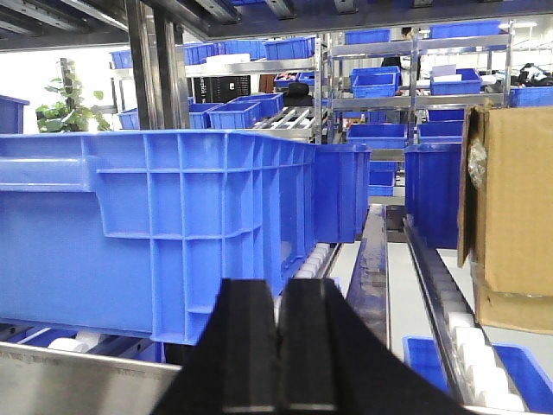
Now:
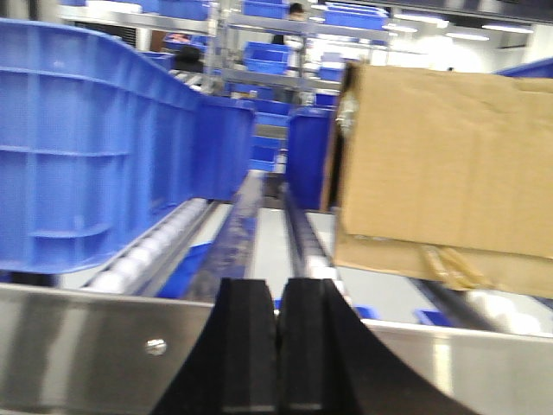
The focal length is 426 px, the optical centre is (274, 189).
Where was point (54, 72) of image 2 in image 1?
[198, 168]
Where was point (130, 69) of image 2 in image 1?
[257, 150]
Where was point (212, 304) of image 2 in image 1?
hidden
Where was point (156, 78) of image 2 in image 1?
[279, 147]
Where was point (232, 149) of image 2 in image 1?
[350, 192]
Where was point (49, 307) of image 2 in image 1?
hidden
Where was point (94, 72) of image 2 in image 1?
[230, 162]
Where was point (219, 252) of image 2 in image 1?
hidden
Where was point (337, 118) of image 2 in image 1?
[466, 167]
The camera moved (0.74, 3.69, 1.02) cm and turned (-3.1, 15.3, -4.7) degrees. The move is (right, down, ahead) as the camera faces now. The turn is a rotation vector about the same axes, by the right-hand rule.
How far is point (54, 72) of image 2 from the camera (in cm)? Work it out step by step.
In image 1: (198, 168)
Lens distortion: small
With the camera's turn undone = (198, 168) rotated by (3.1, -15.3, 4.7) degrees = (74, 130)
Parallax in y = 130 - 72 = 58 px
Pixels from centre = 130 - 189 = -59 px
Depth = (focal length × move down - pixels from centre × move ahead) / parallax = (426 × 3.69 - (-59) × 1.02) / 58 = (1571.94 - (-60.18)) / 58 = 1632.12 / 58 = 28.1 cm
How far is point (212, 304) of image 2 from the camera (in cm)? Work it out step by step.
In image 1: hidden, so can't triangulate
Depth by eye ≈ 24.1 cm
